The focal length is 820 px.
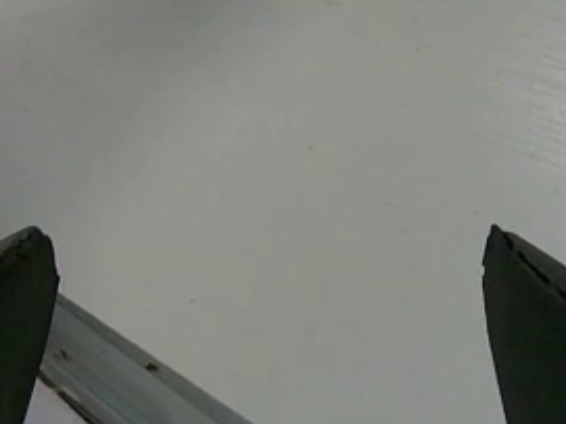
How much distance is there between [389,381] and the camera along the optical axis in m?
0.366

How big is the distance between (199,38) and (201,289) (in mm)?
145

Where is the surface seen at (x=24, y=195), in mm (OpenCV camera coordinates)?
(-166, -11, 529)

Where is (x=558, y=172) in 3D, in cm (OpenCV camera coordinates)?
(11.6, -1.7, 34.1)

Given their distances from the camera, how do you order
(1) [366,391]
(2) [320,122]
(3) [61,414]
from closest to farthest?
(1) [366,391] → (2) [320,122] → (3) [61,414]

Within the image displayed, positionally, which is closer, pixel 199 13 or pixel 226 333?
pixel 226 333

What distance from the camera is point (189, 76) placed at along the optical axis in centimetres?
47.0

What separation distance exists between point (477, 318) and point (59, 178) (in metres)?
0.285

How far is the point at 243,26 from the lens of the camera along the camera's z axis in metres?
0.454

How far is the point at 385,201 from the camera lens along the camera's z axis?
0.384 m

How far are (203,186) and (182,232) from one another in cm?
2.7

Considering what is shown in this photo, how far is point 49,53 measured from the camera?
0.545 metres

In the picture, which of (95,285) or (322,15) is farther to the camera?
(95,285)

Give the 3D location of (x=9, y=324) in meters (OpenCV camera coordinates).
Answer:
(-0.042, 0.017, 0.127)

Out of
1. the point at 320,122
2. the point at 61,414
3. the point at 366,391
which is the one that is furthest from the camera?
the point at 61,414

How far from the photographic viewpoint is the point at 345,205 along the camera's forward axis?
395 millimetres

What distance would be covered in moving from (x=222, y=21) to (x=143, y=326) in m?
0.176

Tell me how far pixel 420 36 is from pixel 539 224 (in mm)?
110

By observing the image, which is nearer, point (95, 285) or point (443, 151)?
point (443, 151)

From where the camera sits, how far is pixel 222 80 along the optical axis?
1.492ft

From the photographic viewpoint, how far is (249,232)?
424mm

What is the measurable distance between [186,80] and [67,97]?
9.9cm

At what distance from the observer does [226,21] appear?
0.461 meters
